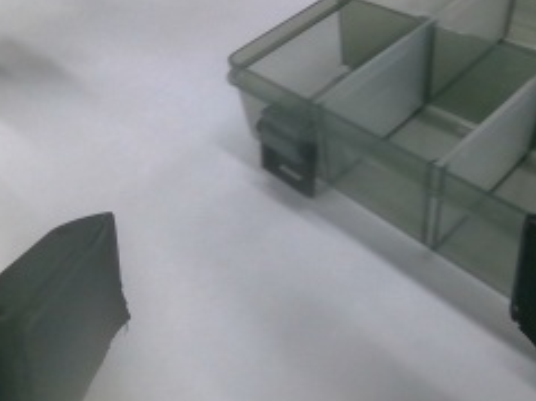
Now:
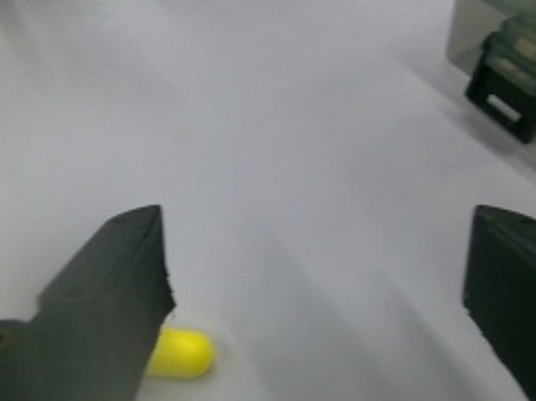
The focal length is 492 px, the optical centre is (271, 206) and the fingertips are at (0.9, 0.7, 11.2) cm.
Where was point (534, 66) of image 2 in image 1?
[291, 141]
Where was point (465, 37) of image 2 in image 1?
[254, 121]
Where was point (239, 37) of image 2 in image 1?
[88, 149]
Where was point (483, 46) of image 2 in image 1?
[257, 129]
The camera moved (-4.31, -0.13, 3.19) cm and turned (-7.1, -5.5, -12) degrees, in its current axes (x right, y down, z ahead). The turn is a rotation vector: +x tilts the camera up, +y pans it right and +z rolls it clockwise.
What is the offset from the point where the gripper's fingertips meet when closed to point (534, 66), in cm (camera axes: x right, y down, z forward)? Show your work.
Match in image 1: (291, 141)
Lens distortion: small
Corrected for the turn = (291, 141) rotated by (7.1, 5.5, 12) degrees = (360, 88)
Parallax in x = 360 − 534 = -174 px
Pixels from centre = 360 − 271 = 89 px
Depth = (focal length × move right − pixels from centre × move ahead) ÷ parallax = (492 × (-4.31) − 89 × 3.19) ÷ (-174) = (-2120.52 − 283.91) ÷ (-174) = -2404.43 ÷ (-174) = 13.8 cm
Right of the camera = (x − centre x) × depth ÷ focal length = (534 − 271) × 13.8 ÷ 492 = 7.4 cm
Down from the camera = (y − centre y) × depth ÷ focal length = (66 − 206) × 13.8 ÷ 492 = -3.9 cm
Offset = (right, down, depth) − fingertips = (7.4, -3.9, 13.8) − (0.9, 0.7, 11.2) = (6.5, -4.6, 2.6) cm
Between the fingers? no
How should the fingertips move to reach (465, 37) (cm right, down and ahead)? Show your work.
Match in image 1: (254, 121)
Lens distortion: small
Corrected for the turn = (254, 121) rotated by (7.1, 5.5, 12) degrees = (326, 60)
Parallax in x = 326 − 465 = -139 px
Pixels from centre = 326 − 271 = 55 px
Depth = (focal length × move right − pixels from centre × move ahead) ÷ parallax = (492 × (-4.31) − 55 × 3.19) ÷ (-139) = (-2120.52 − 175.45) ÷ (-139) = -2295.97 ÷ (-139) = 16.5 cm
Right of the camera = (x − centre x) × depth ÷ focal length = (465 − 271) × 16.5 ÷ 492 = 6.5 cm
Down from the camera = (y − centre y) × depth ÷ focal length = (37 − 206) × 16.5 ÷ 492 = -5.7 cm
Offset = (right, down, depth) − fingertips = (6.5, -5.7, 16.5) − (0.9, 0.7, 11.2) = (5.6, -6.4, 5.3) cm
Between the fingers? no
